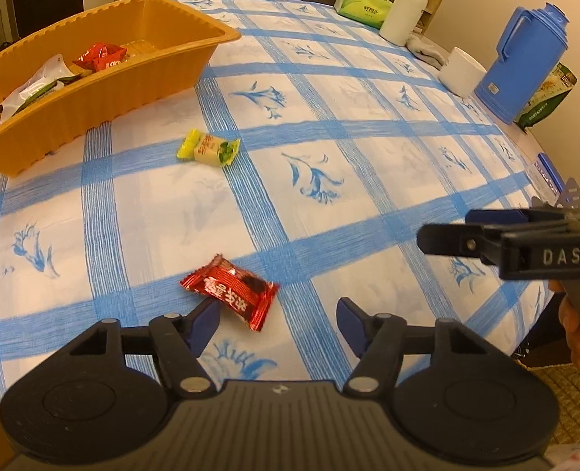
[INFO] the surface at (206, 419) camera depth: 0.048 m.
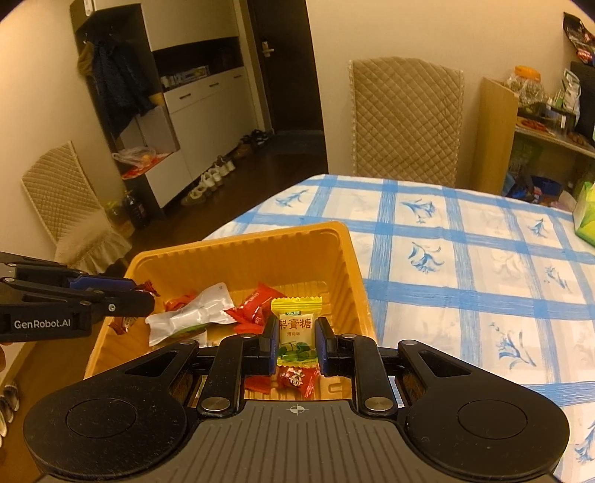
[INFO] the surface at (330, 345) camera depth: 0.102 m.
